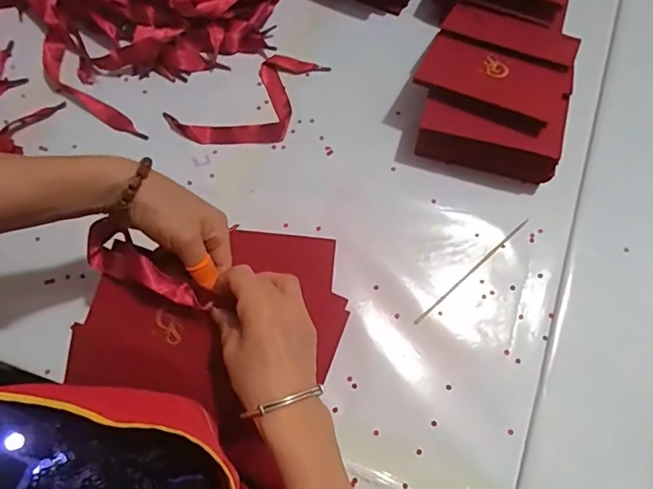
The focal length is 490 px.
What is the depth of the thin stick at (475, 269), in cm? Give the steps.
Edge pixels: (414, 324), (528, 219)
Real size ≈ 15.9 cm
Size in pixels = √((528 - 414)² + (324 - 219)²) = 155 px
Depth = focal length · real size / size in pixels = 490 · 15.9 / 155 = 50.3 cm
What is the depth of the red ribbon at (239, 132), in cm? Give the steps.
Edge pixels: (192, 141), (329, 69)
Real size ≈ 17.5 cm
Size in pixels = √((329 - 192)² + (141 - 69)²) = 155 px
Depth = focal length · real size / size in pixels = 490 · 17.5 / 155 = 55.3 cm
